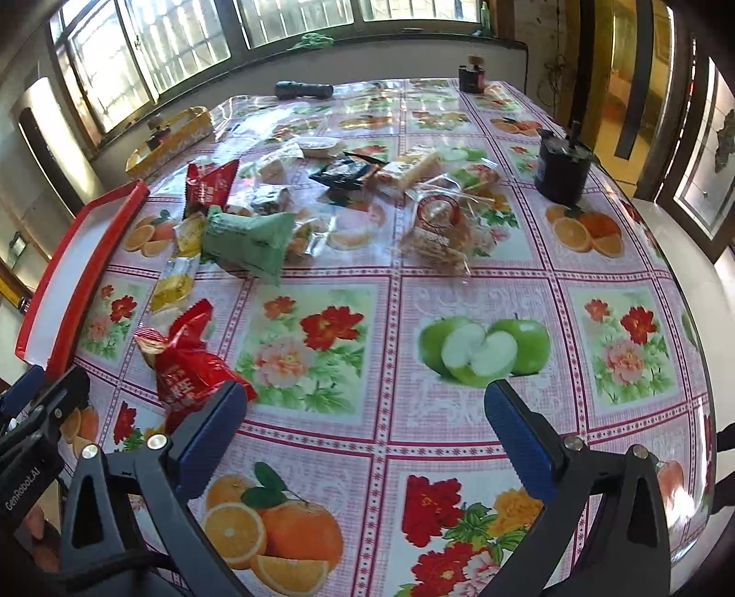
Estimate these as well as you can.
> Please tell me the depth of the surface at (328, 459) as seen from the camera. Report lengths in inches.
Approximately 5.5 in.
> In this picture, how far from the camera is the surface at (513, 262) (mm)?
About 195 mm.
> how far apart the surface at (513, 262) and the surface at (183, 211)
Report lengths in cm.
The distance is about 34.6 cm.
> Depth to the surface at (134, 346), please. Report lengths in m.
Roughly 0.204 m from the viewpoint.
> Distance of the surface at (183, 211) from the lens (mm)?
Around 273 mm.
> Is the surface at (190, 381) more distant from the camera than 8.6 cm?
yes
